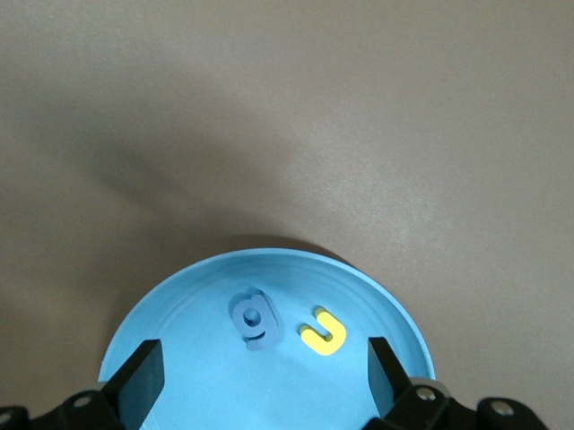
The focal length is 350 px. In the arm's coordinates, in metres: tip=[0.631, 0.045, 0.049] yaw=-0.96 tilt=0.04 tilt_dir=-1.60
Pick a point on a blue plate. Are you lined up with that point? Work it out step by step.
Blue plate: pixel (198, 377)
Where the gripper would land: (267, 307)
Error right in the image ≈ -0.045 m
Error up in the image ≈ -0.047 m
Image right, in the arm's axes = (cos(yaw), sin(yaw)) = (cos(-0.96), sin(-0.96)) = (0.574, -0.819)
Image up, in the arm's axes = (-sin(yaw), cos(yaw)) = (0.819, 0.574)
Move = error right × image right + error up × image up = -0.045 × (0.574, -0.819) + (-0.047) × (0.819, 0.574) = (-0.064, 0.010) m
New position = tip + move = (0.631, 0.045) + (-0.064, 0.010) = (0.567, 0.055) m
Length of the move = √((-0.064)² + 0.010²) = 0.065 m
Lined up (within 0.02 m)? 0.065 ≥ 0.02, so no
